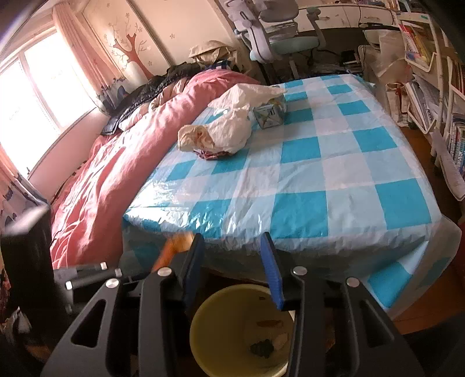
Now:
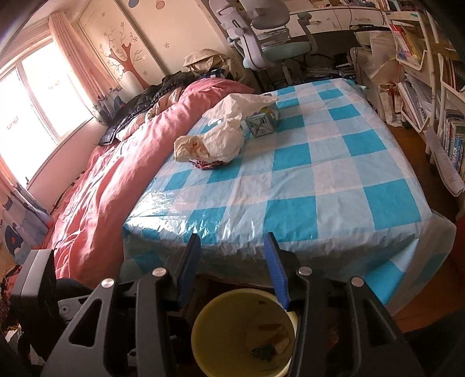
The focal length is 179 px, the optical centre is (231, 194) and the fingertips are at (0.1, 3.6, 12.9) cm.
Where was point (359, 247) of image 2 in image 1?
[370, 247]
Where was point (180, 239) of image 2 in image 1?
[182, 231]
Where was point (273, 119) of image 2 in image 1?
[281, 111]
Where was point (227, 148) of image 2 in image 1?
[233, 138]
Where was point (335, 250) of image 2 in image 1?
[345, 249]
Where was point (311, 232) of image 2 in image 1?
[321, 229]
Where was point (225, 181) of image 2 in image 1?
[231, 172]
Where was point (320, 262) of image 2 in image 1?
[326, 261]
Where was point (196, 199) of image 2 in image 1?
[200, 190]
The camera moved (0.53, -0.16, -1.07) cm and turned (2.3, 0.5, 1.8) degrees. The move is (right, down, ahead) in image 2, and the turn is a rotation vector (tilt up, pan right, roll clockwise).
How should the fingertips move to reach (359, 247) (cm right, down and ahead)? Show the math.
Match in image 1: (370, 247)
Lens distortion: too large to triangulate
Depth ≈ 12.4 cm
Right of the camera ≈ 11.4 cm
Down from the camera ≈ 4.7 cm
From the fingertips = (right, down, depth) − fingertips = (11.4, 4.7, 12.4) − (0.1, 3.6, 12.9) = (11.3, 1.1, -0.5) cm
If I closed now, would that point be between the fingertips? no
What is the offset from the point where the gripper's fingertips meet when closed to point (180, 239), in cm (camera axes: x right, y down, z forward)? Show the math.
Match in image 1: (182, 231)
Lens distortion: small
With the camera's turn undone = (182, 231) rotated by (-2.3, -0.5, -1.8) degrees = (181, 240)
Parallax in x = 181 − 180 = 1 px, too small to triangulate
Depth ≈ 23.7 cm
Right of the camera ≈ -7.0 cm
Down from the camera ≈ 6.2 cm
From the fingertips = (right, down, depth) − fingertips = (-7.0, 6.2, 23.7) − (0.1, 3.6, 12.9) = (-7.1, 2.6, 10.8) cm
If I closed now, would that point be between the fingertips? no
